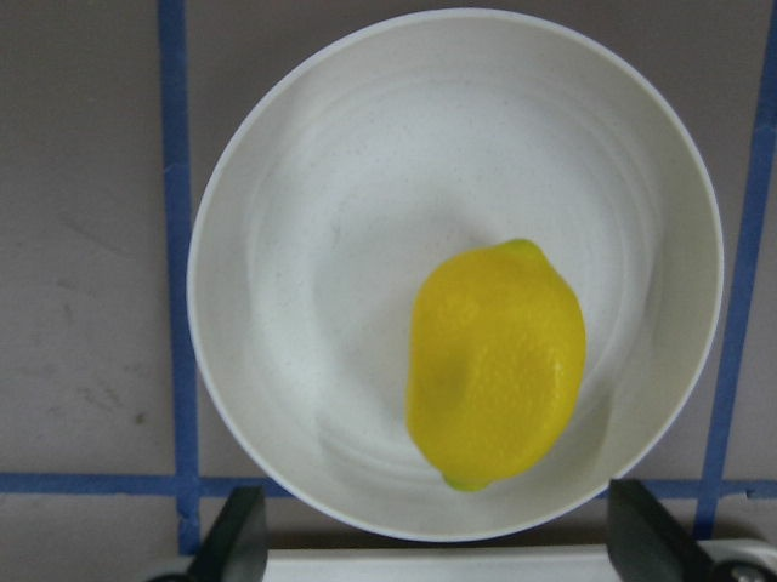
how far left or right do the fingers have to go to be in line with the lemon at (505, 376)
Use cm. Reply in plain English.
The off-center distance of the lemon at (505, 376) from the gripper centerline is 3 centimetres right.
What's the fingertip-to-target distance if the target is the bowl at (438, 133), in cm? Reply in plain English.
The bowl at (438, 133) is located 13 centimetres from the end effector's fingertips.
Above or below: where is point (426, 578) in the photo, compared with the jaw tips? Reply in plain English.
Point (426, 578) appears below the jaw tips in the photo.
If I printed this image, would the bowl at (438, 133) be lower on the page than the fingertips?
No.
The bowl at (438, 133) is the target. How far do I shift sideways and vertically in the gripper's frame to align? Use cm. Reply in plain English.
The in-plane displacement from the gripper axis to the bowl at (438, 133) amounts to 1 centimetre right and 11 centimetres up.
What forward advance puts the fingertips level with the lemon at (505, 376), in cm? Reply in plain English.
To be level with the lemon at (505, 376), the gripper must still advance 5 centimetres.
